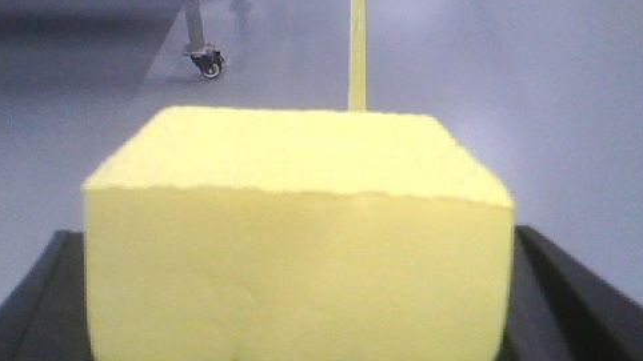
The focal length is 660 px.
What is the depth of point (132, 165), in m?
0.083
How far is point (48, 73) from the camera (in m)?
2.142
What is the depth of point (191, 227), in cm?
7.8
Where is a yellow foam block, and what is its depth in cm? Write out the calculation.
Location: (298, 269)
Edges: (87, 271), (508, 271)
Span in the image = 508 - 87 = 421 px
Actual span: about 5.1 cm
Depth = focal length * actual span / span in the image = 660 * 5.1 / 421 = 8.0 cm
